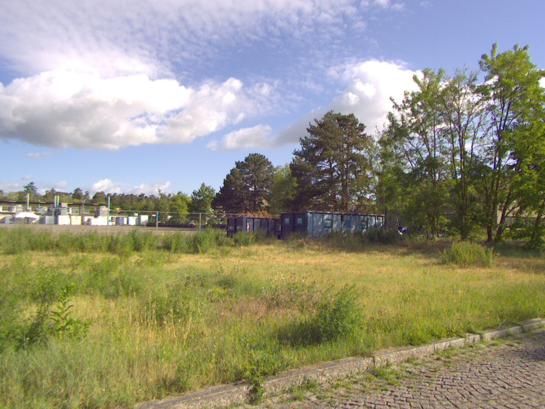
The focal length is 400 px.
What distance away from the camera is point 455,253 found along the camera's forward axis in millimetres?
14411

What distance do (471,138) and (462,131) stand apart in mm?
2555

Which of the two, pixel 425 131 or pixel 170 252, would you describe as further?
pixel 425 131

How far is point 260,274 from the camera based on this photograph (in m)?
10.1

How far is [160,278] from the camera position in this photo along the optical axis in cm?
900

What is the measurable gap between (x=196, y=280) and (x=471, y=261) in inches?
374

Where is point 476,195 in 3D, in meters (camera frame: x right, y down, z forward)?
(10.64, -0.44, 21.55)

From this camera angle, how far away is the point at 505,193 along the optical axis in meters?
21.7

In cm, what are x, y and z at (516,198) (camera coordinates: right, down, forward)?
(1169, -26, 1990)

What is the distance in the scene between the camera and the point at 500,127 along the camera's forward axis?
21502mm

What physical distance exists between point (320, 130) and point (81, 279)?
195ft

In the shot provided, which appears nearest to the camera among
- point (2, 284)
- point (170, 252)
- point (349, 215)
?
point (2, 284)

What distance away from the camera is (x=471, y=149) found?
21039mm

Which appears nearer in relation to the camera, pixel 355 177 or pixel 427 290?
pixel 427 290

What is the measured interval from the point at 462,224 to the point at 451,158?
157 inches

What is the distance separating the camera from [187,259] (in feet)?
43.3

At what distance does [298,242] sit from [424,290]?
1093 centimetres

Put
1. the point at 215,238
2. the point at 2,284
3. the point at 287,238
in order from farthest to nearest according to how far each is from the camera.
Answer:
the point at 287,238, the point at 215,238, the point at 2,284

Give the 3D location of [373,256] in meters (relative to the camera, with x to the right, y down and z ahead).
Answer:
(3.80, 1.89, 15.41)

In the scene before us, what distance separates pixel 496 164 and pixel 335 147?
54.4m

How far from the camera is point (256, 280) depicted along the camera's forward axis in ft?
28.7

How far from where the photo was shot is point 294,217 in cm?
2328

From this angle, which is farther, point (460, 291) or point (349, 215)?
point (349, 215)
